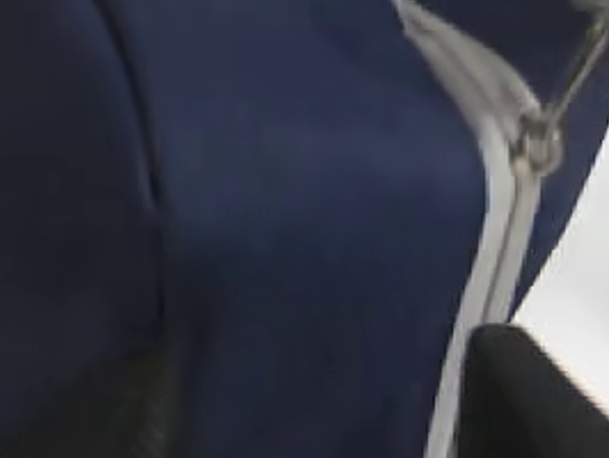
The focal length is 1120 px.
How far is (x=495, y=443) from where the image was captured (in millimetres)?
110

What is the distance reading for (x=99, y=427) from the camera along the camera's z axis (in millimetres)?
95

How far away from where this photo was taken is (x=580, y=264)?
50.1cm

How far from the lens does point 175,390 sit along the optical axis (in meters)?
0.114
